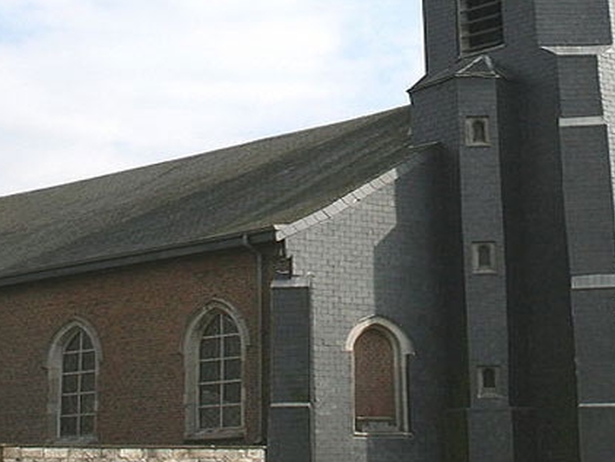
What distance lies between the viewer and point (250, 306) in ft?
79.1

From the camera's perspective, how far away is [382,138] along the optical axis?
28535 millimetres

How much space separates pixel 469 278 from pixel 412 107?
12.1 feet

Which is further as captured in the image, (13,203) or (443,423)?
(13,203)

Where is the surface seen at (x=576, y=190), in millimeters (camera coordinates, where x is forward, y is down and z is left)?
(23724, -653, -4418)

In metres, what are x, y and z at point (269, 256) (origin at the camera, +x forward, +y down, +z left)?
(23.73, 0.41, 0.61)

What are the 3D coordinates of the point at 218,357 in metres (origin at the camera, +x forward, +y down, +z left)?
(25.00, 2.12, 1.49)

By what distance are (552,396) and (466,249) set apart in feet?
9.05

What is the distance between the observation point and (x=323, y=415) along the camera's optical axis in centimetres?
2259

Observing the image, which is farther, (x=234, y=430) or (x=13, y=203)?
(x=13, y=203)

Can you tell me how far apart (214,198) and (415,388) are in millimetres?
7007

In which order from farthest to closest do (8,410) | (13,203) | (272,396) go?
1. (13,203)
2. (8,410)
3. (272,396)

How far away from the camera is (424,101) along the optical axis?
2563cm

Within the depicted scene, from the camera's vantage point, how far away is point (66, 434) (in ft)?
91.7

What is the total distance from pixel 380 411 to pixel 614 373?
12.3ft

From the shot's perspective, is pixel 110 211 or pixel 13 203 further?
pixel 13 203

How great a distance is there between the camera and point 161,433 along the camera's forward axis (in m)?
25.7

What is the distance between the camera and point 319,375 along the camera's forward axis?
74.3 ft

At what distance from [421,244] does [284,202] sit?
285 centimetres

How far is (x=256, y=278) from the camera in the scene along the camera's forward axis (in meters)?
24.0

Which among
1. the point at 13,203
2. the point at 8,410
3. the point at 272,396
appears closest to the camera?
the point at 272,396

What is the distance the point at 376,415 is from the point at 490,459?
1.92m

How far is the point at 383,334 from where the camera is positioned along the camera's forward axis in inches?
936
